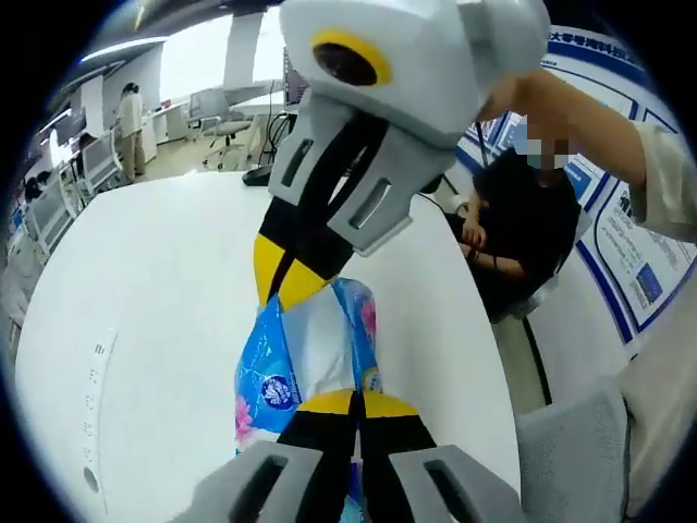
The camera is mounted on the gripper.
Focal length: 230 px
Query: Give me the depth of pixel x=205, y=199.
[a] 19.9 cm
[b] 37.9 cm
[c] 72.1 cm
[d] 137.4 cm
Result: [b]
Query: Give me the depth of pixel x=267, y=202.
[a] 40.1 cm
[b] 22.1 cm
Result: [a]
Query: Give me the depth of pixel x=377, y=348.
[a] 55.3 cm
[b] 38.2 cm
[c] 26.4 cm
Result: [c]
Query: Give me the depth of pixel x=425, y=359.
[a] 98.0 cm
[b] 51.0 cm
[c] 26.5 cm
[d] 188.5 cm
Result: [c]
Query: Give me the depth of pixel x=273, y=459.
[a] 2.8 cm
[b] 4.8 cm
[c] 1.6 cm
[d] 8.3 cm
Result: [b]
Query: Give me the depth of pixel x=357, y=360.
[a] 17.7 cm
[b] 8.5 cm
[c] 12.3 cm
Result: [c]
